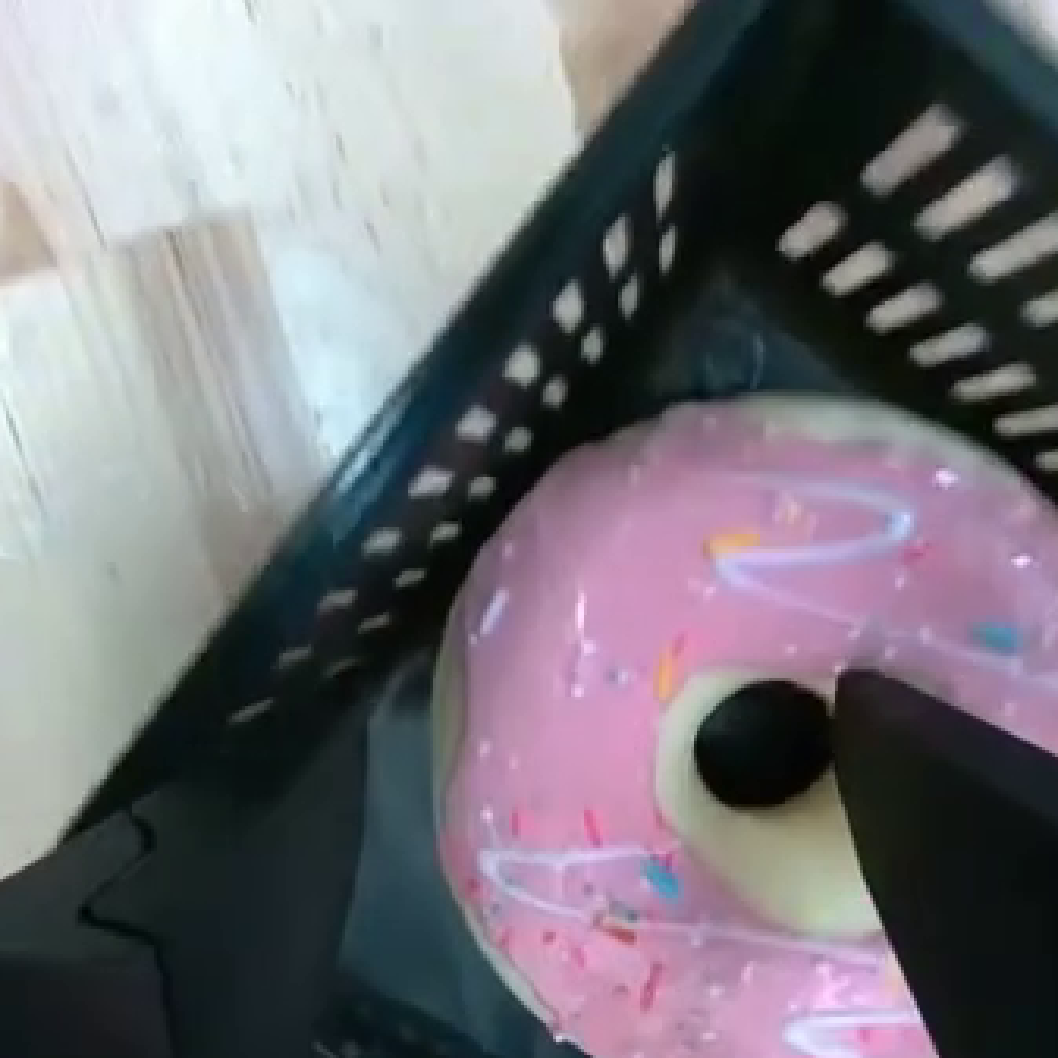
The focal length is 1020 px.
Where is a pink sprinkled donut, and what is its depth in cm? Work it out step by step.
Position in the image: (626, 613)
Endpoints: (554, 1033), (968, 446)
Apparent size = √((968 - 554)² + (1033 - 446)²) = 718 px
Real size ≈ 8.1 cm
Depth = focal length · real size / apparent size = 1020 · 8.1 / 718 = 11.5 cm
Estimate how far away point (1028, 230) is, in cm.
9.1
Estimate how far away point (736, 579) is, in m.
0.108
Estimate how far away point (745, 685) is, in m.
0.117
